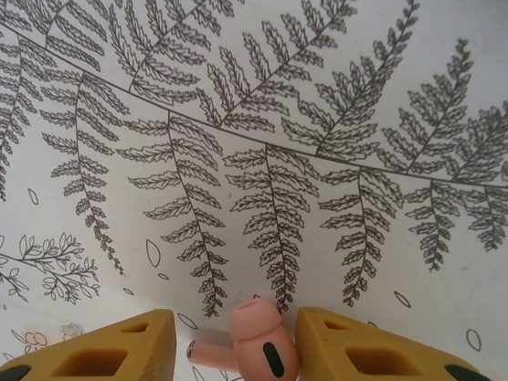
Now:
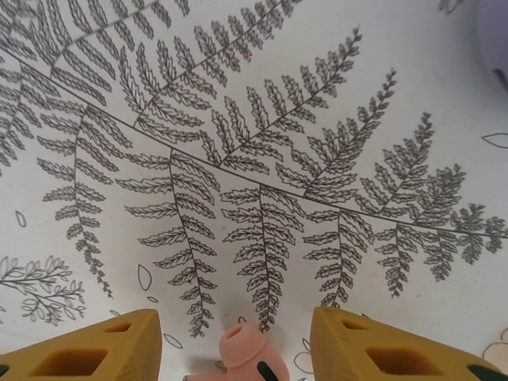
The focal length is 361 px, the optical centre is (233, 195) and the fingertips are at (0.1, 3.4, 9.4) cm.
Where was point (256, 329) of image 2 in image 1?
[272, 307]
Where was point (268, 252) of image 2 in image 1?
[280, 221]
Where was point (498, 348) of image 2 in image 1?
out of view
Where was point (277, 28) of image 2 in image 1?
out of view
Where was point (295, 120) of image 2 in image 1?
[300, 65]
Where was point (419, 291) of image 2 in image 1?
[465, 264]
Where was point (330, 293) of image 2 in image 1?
[354, 267]
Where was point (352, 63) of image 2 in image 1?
out of view
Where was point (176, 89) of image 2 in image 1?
[168, 45]
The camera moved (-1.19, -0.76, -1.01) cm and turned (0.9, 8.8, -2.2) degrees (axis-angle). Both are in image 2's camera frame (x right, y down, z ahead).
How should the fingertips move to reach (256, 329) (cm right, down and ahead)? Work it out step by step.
In image 1: (272, 307)
Lens distortion: small
Corrected for the turn = (272, 307) rotated by (-0.9, -8.8, 2.2) degrees = (212, 313)
Parallax in x = 212 − 256 = -44 px
Pixels from centre = 212 − 233 = -21 px
Depth = (focal length × move right − pixels from centre × move ahead) ÷ parallax = (361 × (-1.19) − (-21) × (-1.01)) ÷ (-44) = (-429.59 − 21.21) ÷ (-44) = -450.8 ÷ (-44) = 10.2 cm
Right of the camera = (x − centre x) × depth ÷ focal length = (256 − 233) × 10.2 ÷ 361 = 0.6 cm
Down from the camera = (y − centre y) × depth ÷ focal length = (329 − 195) × 10.2 ÷ 361 = 3.8 cm
Offset = (right, down, depth) − fingertips = (0.6, 3.8, 10.2) − (0.1, 3.4, 9.4) = (0.5, 0.4, 0.8) cm
Between the fingers? maybe
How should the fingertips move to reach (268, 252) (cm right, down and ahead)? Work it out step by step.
In image 1: (280, 221)
Lens distortion: small
Corrected for the turn = (280, 221) rotated by (-0.9, -8.8, 2.2) degrees = (223, 227)
Parallax in x = 223 − 268 = -45 px
Pixels from centre = 223 − 233 = -10 px
Depth = (focal length × move right − pixels from centre × move ahead) ÷ parallax = (361 × (-1.19) − (-10) × (-1.01)) ÷ (-45) = (-429.59 − 10.1) ÷ (-45) = -439.69 ÷ (-45) = 9.8 cm
Right of the camera = (x − centre x) × depth ÷ focal length = (268 − 233) × 9.8 ÷ 361 = 1.0 cm
Down from the camera = (y − centre y) × depth ÷ focal length = (252 − 195) × 9.8 ÷ 361 = 1.5 cm
Offset = (right, down, depth) − fingertips = (1.0, 1.5, 9.8) − (0.1, 3.4, 9.4) = (0.9, -1.9, 0.4) cm
Between the fingers? maybe
